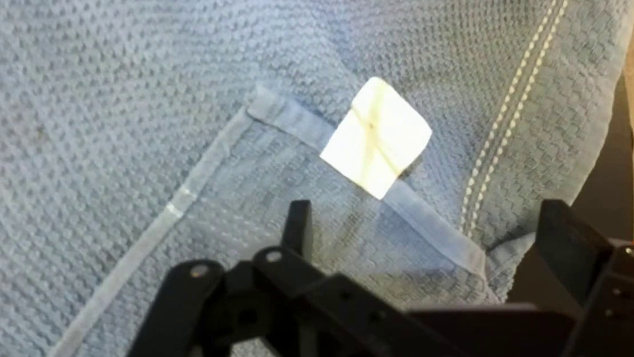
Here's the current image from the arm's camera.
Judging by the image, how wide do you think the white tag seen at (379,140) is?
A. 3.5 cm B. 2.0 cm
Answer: A
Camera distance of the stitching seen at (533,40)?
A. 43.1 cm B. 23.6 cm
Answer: B
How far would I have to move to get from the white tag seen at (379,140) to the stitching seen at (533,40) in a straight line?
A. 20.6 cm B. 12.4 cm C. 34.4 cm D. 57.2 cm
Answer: B
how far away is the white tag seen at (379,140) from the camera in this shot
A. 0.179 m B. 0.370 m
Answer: A
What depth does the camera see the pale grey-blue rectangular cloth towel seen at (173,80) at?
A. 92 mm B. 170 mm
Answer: B
